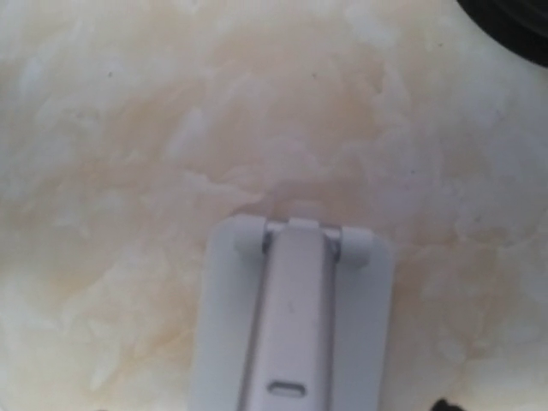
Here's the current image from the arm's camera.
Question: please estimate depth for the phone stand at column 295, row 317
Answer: It's roughly 10 centimetres from the lens.

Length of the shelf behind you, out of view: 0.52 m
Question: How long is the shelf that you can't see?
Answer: 0.52 m

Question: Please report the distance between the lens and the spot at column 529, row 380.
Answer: Around 15 centimetres.

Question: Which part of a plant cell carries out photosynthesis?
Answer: The chloroplast

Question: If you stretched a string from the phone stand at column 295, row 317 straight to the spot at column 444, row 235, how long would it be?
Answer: About 8 centimetres, straight-line.

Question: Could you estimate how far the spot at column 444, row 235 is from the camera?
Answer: About 16 centimetres from the camera.

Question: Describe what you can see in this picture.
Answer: A pale grey or white hinged object, which looks like a folding phone stand, lies on a cream and beige marbled surface, with part of a black object in the top right corner.

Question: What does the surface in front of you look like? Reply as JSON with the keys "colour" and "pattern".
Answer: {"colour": "cream and beige", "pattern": "marbled"}

